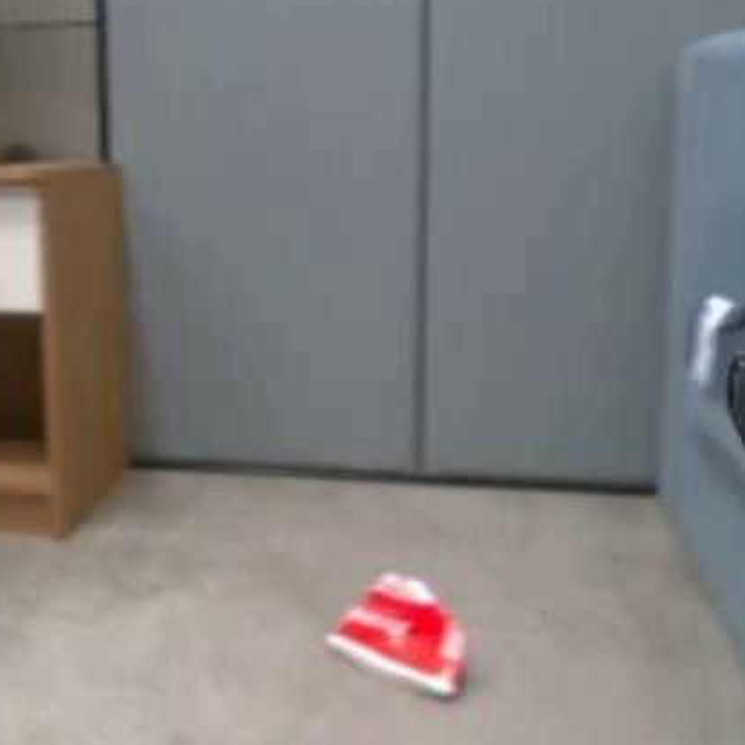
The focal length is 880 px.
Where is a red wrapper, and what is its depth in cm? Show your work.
Pixel: (400, 632)
Opposite edges: (353, 605), (467, 656)
Size in the image = √((467 − 353)² + (656 − 605)²) = 125 px
True size ≈ 14.6 cm
Distance from the camera = focal length × true size ÷ size in the image = 880 × 14.6 ÷ 125 = 102.8 cm
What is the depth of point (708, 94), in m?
1.229
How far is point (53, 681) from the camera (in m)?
1.020
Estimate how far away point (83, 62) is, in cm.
157.8
